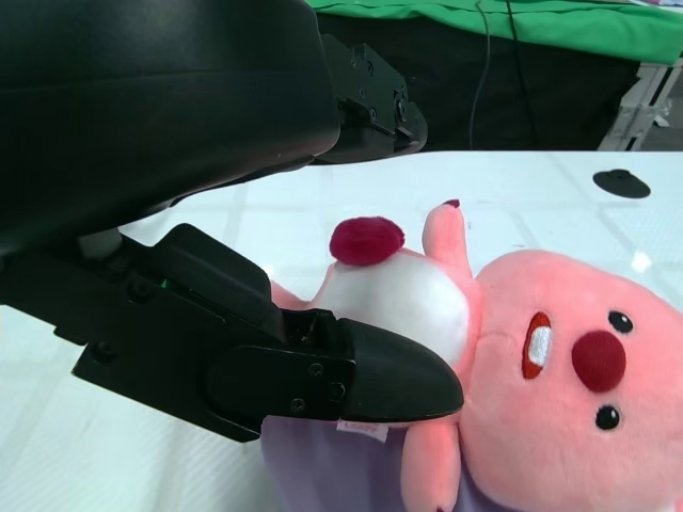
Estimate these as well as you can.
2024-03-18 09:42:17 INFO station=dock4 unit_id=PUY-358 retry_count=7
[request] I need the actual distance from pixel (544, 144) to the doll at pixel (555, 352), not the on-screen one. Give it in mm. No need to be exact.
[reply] 748 mm
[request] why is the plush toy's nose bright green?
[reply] the plush toy's nose is actually dark red, not green.
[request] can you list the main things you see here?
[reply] pink plush toy, black gripper, white table, purple item, green cloth
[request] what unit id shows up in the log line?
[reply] PUY-358
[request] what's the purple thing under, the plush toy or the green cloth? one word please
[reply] toy
